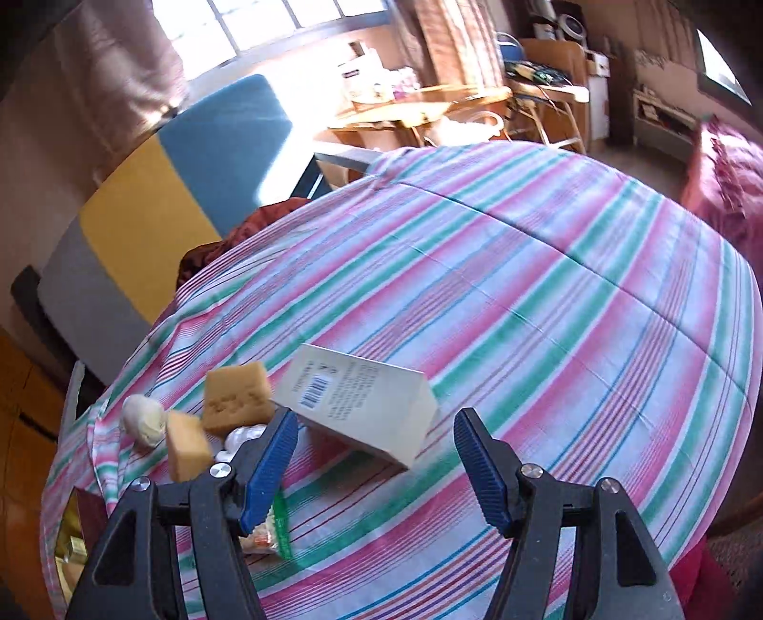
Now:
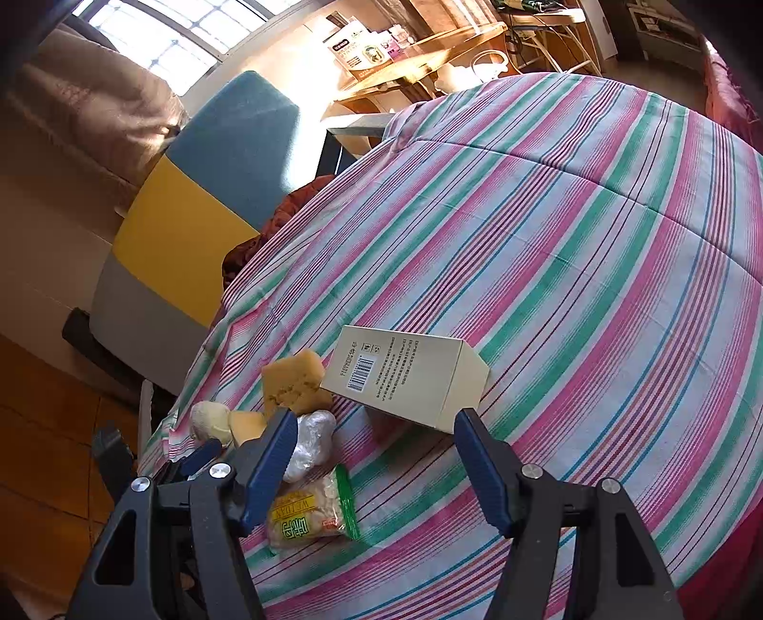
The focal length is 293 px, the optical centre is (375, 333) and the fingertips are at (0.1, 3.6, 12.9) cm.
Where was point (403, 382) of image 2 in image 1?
[359, 405]
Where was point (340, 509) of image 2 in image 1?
[273, 527]
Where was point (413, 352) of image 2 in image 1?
[372, 378]
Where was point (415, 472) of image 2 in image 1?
[353, 499]
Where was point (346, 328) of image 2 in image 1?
[304, 346]
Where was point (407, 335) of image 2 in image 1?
[367, 362]
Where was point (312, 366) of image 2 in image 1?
[259, 379]
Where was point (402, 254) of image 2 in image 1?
[365, 287]
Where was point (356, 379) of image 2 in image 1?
[309, 396]
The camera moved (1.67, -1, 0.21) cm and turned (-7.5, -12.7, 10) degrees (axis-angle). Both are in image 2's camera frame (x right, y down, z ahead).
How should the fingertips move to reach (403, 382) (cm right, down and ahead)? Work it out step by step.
In image 1: (359, 405)
Lens distortion: small
With the camera's turn undone = (359, 405) rotated by (7.5, 12.7, -10) degrees = (433, 362)
Parallax in x = 433 − 403 = 30 px
Pixels from centre = 433 − 375 = 58 px
Depth = (focal length × move right − pixels from centre × move ahead) / parallax = (293 × 1.67 − 58 × 0.21) / 30 = (489.31 − 12.18) / 30 = 477.13 / 30 = 15.9 cm
Right of the camera = (x − centre x) × depth / focal length = (403 − 375) × 15.9 / 293 = 1.5 cm
Down from the camera = (y − centre y) × depth / focal length = (382 − 333) × 15.9 / 293 = 2.7 cm
From the fingertips = (right, down, depth) − fingertips = (1.5, 2.7, 15.9) − (0.1, 3.6, 12.9) = (1.4, -0.9, 3.0) cm
Between the fingers? no
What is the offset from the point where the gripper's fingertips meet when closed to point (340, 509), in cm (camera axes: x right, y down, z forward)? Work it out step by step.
In image 1: (273, 527)
Lens distortion: too large to triangulate
Estimated depth ≈ 18.7 cm
Right of the camera ≈ -2.6 cm
Down from the camera ≈ 13.0 cm
From the fingertips = (right, down, depth) − fingertips = (-2.6, 13.0, 18.7) − (0.1, 3.6, 12.9) = (-2.7, 9.4, 5.8) cm
Between the fingers? no
